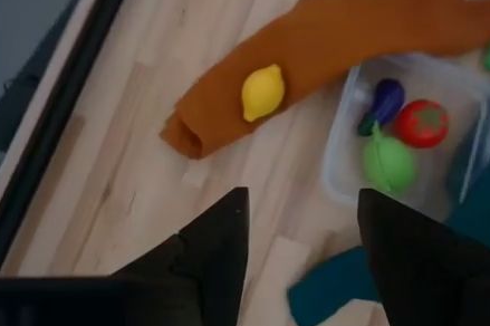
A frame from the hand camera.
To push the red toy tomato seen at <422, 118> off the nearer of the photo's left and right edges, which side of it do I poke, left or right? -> Left
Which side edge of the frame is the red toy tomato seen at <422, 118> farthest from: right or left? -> Left
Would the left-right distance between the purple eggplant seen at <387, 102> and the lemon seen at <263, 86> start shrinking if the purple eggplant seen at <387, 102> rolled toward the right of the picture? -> No
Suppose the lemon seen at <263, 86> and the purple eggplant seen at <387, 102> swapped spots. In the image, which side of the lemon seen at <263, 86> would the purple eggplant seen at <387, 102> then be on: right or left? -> Left
